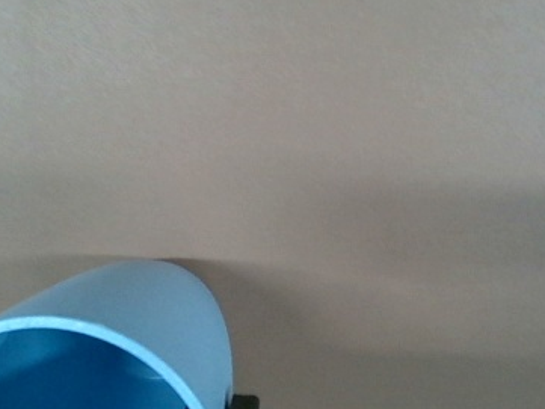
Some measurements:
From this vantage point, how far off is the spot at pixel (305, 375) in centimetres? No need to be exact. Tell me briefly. I'd estimate 23 centimeters.
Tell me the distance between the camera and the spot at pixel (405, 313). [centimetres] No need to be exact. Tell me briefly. Its depth is about 23 centimeters.
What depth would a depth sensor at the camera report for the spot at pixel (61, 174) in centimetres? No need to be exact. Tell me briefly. Approximately 22 centimeters.
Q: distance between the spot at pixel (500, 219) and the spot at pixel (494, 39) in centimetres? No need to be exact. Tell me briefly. Roughly 7 centimeters.
